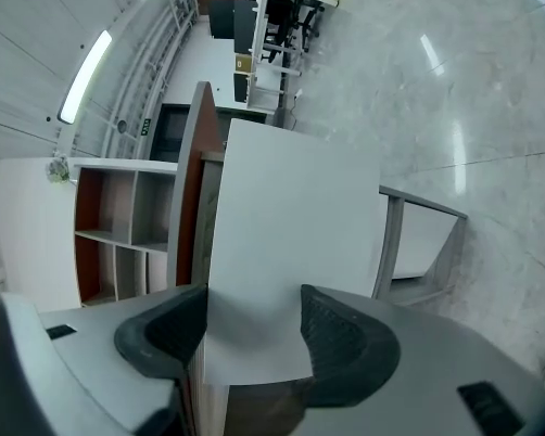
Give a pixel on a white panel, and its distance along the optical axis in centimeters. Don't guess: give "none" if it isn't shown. (271,241), 9.8 cm
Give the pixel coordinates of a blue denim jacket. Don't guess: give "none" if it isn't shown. none
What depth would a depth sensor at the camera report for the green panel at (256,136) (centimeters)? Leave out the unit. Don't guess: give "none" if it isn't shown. none
